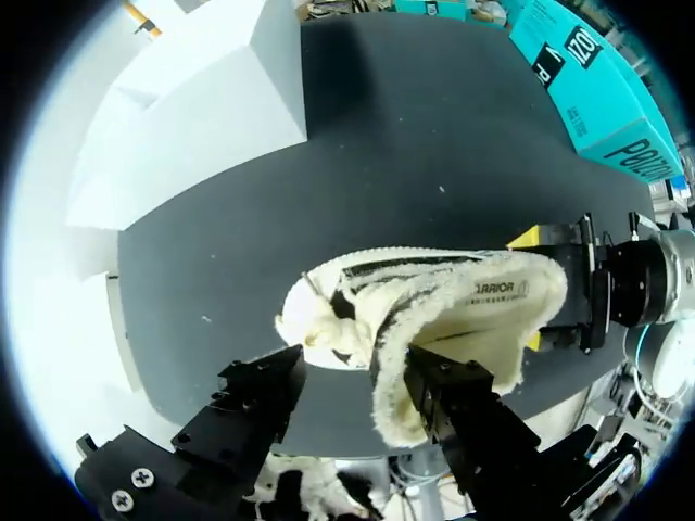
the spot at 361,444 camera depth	214 mm
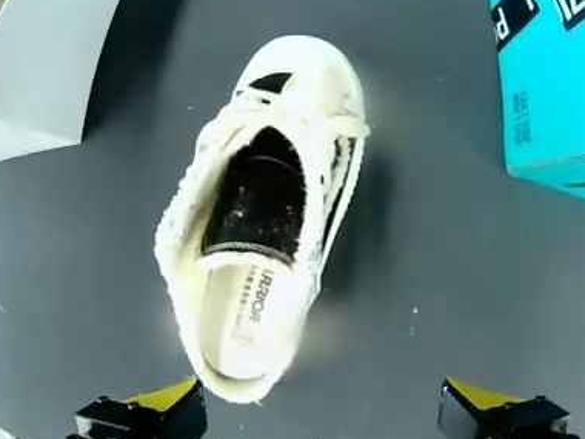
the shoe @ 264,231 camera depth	162 mm
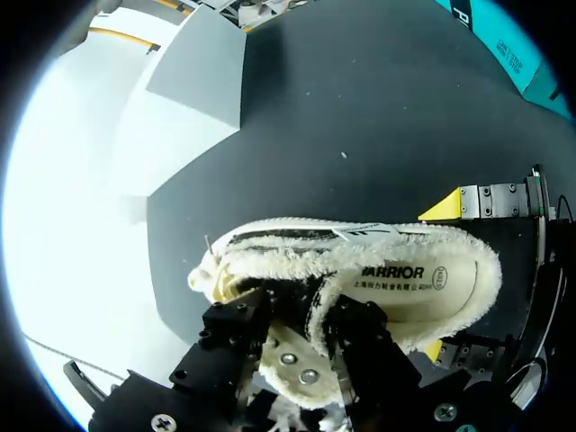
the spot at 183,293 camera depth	301 mm
